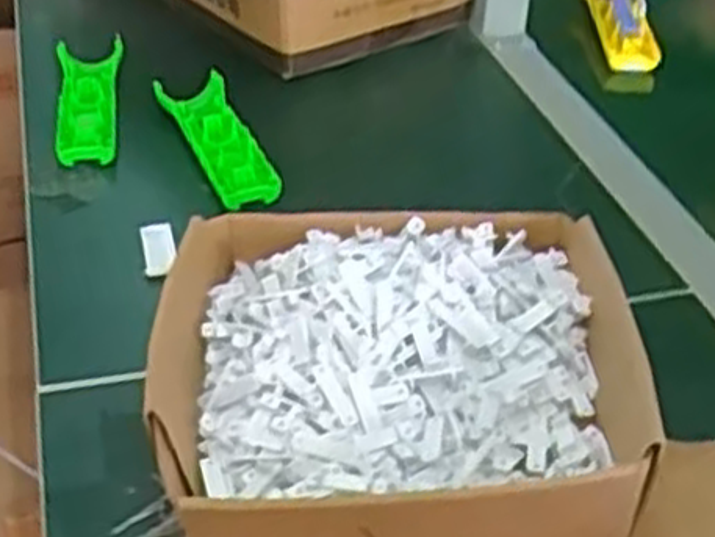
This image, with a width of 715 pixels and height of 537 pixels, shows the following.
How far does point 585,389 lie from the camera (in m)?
0.585

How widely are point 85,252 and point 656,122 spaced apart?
2.518ft

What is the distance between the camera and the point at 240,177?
2.514ft

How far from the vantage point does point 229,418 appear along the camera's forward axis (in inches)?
21.44

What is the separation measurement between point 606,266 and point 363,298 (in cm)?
13.4

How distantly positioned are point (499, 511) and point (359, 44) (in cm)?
56.2

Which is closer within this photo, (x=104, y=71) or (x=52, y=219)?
(x=52, y=219)

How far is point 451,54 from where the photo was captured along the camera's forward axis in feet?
3.222

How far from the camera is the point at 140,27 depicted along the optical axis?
3.282 feet

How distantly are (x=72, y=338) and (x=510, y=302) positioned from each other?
25.5cm

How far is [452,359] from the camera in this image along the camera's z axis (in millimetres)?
582

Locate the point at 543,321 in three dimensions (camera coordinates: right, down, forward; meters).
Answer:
(0.099, 0.029, 0.601)

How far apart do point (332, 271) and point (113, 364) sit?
0.459ft

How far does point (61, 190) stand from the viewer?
773 mm

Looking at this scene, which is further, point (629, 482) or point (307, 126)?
point (307, 126)

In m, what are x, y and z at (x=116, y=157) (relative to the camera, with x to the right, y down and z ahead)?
(-0.180, -0.083, 0.823)

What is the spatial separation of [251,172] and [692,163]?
681 mm

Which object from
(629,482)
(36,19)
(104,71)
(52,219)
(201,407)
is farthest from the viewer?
(36,19)

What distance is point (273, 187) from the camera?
2.497 ft

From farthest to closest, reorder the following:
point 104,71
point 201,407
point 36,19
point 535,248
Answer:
point 36,19 > point 104,71 > point 535,248 > point 201,407

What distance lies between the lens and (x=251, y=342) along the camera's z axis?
0.578m

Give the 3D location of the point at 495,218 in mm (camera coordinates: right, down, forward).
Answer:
(79, -29, 651)

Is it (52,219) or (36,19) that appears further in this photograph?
(36,19)
